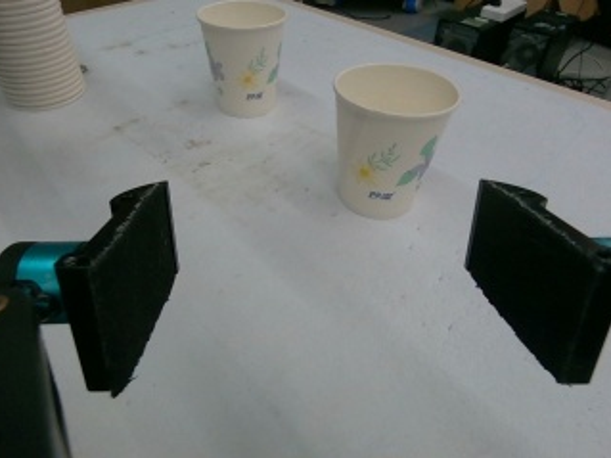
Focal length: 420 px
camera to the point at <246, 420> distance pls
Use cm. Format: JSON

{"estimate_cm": 18.0}

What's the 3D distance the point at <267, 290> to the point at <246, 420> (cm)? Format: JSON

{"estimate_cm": 7.2}

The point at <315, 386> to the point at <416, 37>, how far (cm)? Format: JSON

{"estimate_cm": 265.7}

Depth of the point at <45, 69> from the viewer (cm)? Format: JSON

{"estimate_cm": 35.4}

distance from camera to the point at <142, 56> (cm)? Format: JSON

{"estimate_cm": 46.7}

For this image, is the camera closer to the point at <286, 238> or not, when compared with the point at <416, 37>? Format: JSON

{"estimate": true}

